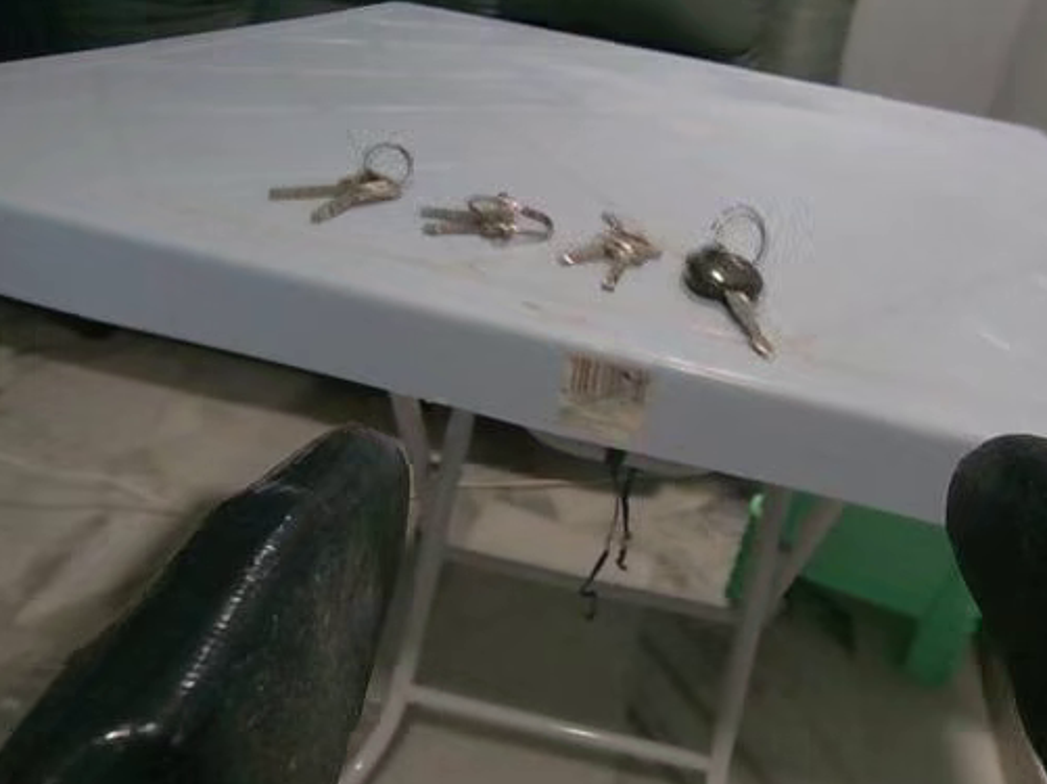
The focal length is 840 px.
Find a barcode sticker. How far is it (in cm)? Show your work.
Location: (602, 400)
Endpoints: (563, 390), (644, 411)
Span in the image = sqrt((644 - 563)**2 + (411 - 390)**2) = 84 px
Real span ~ 3.1 cm
Distance = focal length * real span / span in the image = 840 * 3.1 / 84 = 31.0 cm
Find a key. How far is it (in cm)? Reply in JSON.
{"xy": [719, 274], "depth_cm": 36.2}
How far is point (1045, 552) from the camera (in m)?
0.08
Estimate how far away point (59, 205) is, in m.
0.33
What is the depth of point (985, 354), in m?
0.36
